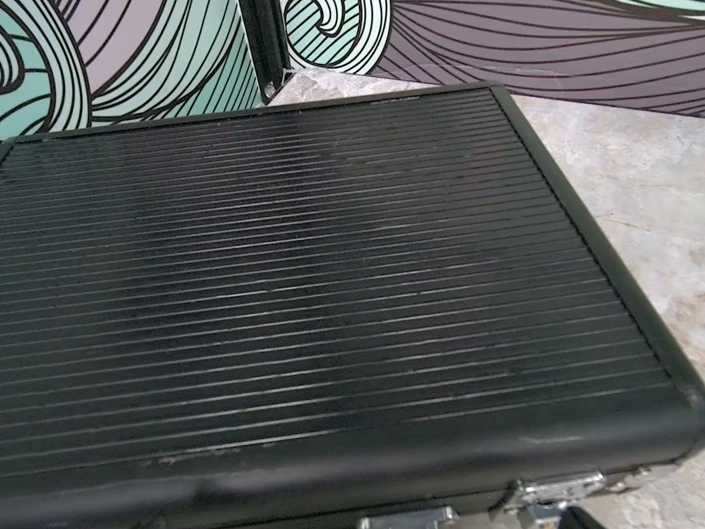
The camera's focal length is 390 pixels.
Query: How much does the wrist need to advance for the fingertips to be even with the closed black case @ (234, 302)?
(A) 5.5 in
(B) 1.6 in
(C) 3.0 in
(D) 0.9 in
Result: (C)
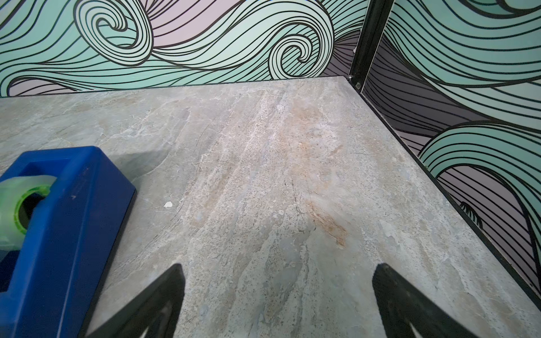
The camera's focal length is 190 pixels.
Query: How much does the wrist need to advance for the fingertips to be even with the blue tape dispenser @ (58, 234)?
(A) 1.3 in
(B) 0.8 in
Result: (A)
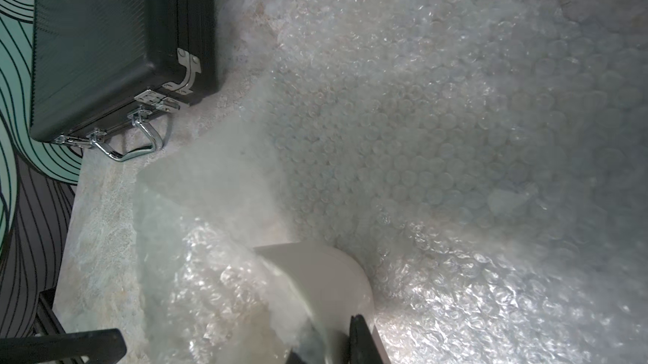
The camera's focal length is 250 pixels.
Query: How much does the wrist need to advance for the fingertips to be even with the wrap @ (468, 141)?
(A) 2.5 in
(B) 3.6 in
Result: (B)
